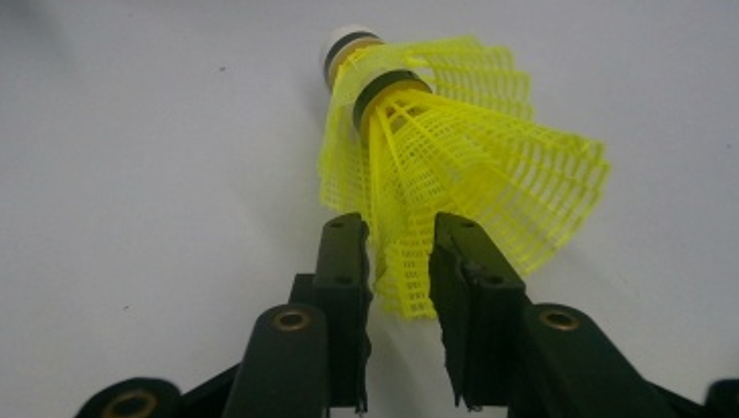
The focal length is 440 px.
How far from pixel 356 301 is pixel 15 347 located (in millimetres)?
101

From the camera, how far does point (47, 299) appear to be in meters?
0.119

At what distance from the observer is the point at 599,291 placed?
0.140 m

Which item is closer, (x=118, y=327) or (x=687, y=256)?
(x=118, y=327)

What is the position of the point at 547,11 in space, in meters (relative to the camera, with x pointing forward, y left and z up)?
(0.225, -0.089, 0.099)

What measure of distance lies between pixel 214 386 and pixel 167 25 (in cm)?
17.7

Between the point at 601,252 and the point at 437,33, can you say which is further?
the point at 437,33

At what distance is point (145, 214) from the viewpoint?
0.137 m

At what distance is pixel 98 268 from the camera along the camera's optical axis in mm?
126

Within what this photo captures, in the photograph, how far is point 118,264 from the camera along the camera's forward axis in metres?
0.127

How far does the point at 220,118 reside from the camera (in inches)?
6.41

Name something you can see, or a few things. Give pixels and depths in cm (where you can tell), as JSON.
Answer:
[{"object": "yellow mesh", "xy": [409, 272]}, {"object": "shuttlecock", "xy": [439, 151], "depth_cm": 10.7}]

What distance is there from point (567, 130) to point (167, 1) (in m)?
0.182

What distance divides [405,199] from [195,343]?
0.069 m

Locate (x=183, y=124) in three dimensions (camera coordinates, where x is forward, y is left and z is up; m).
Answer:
(0.159, 0.068, 0.031)

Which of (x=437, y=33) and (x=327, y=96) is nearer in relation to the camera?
(x=327, y=96)

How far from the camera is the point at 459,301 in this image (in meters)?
0.079

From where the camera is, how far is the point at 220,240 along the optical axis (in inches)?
5.33
